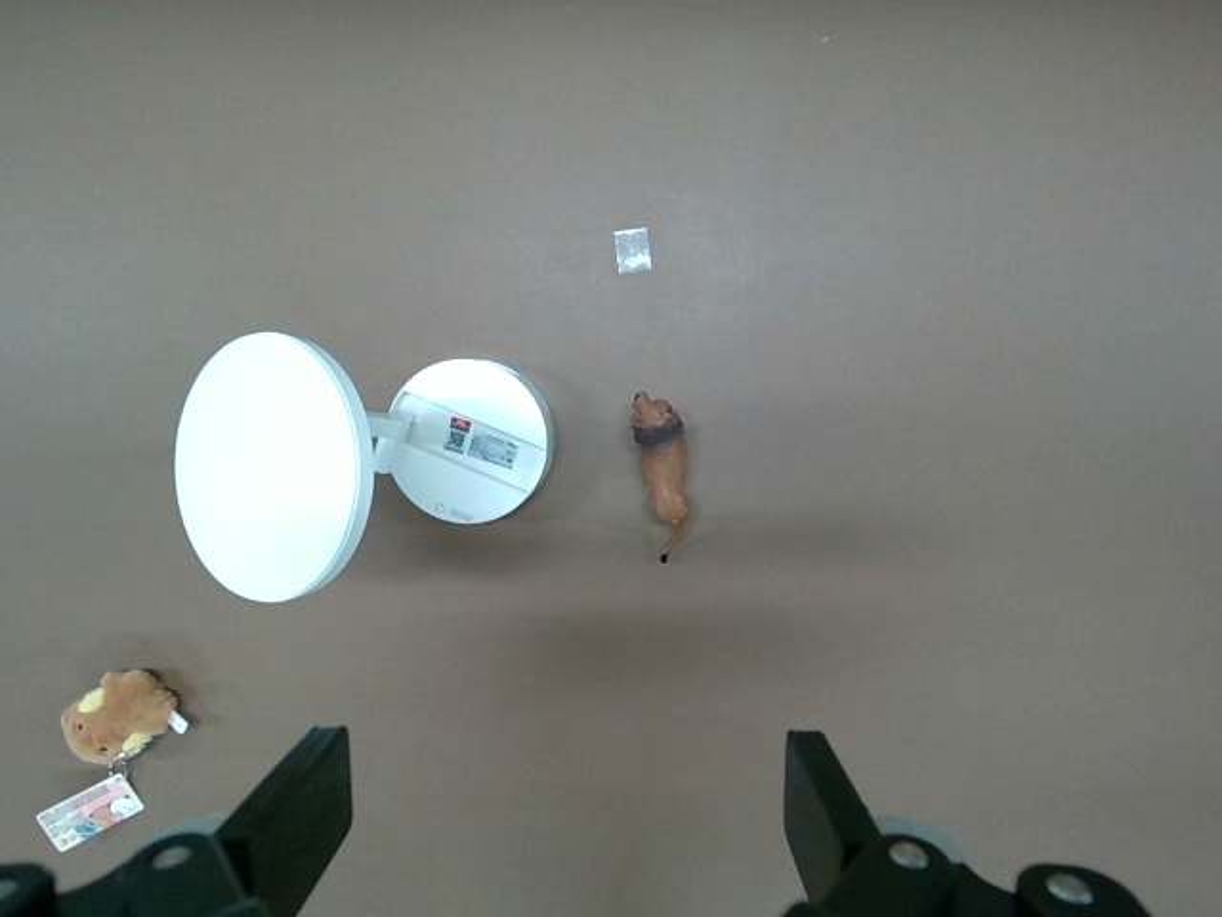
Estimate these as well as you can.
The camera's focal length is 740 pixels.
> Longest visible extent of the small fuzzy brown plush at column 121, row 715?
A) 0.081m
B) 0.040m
A) 0.081m
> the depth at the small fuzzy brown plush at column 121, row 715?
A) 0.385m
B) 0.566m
B) 0.566m
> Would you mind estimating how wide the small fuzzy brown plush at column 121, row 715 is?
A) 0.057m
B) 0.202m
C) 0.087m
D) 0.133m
A) 0.057m
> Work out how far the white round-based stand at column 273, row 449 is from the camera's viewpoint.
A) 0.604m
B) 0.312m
B) 0.312m
